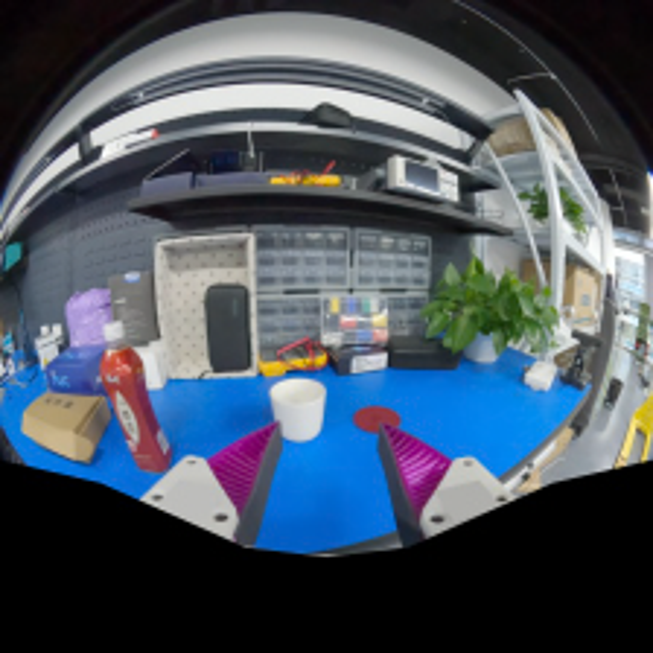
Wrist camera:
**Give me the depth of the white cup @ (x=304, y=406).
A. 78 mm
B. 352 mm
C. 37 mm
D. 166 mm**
B

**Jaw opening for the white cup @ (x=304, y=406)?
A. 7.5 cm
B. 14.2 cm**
A

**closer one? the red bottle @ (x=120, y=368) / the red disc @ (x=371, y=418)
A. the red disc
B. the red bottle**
B

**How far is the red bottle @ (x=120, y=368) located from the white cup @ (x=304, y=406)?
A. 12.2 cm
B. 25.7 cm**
B

